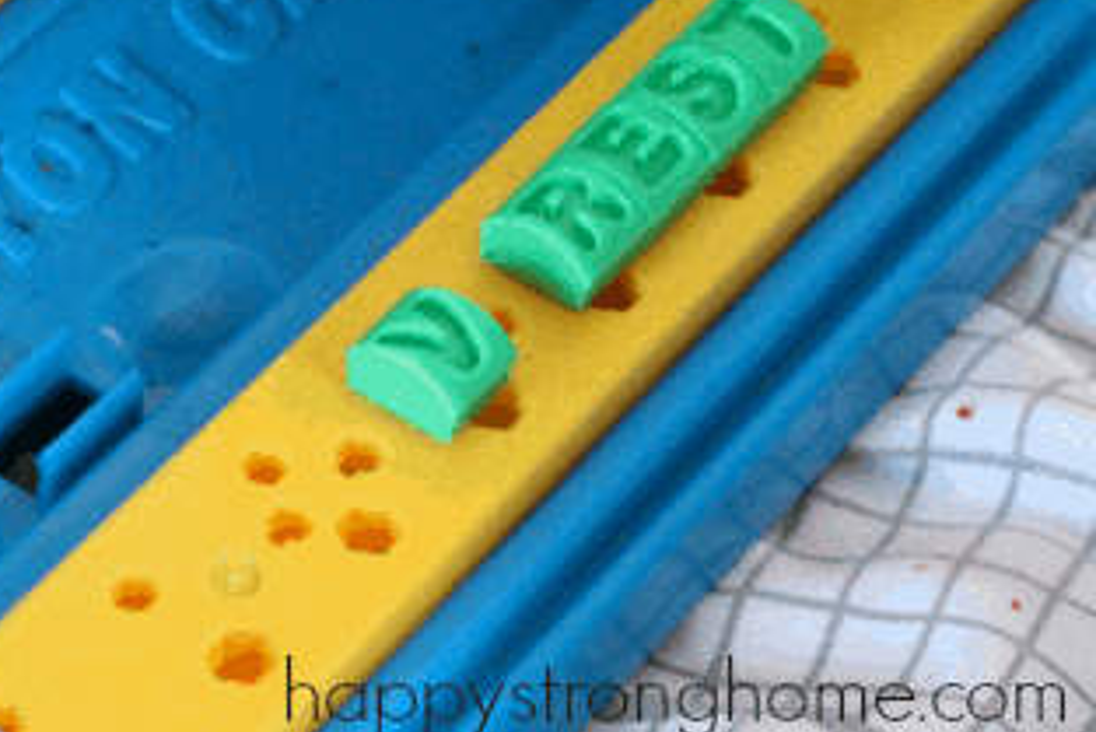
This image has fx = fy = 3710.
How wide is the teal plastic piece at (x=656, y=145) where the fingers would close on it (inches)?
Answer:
The teal plastic piece at (x=656, y=145): about 0.6 inches.
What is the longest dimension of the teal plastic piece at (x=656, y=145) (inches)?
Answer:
around 1.9 inches
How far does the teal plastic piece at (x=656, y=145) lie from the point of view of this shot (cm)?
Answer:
Looks like 45.6 centimetres.
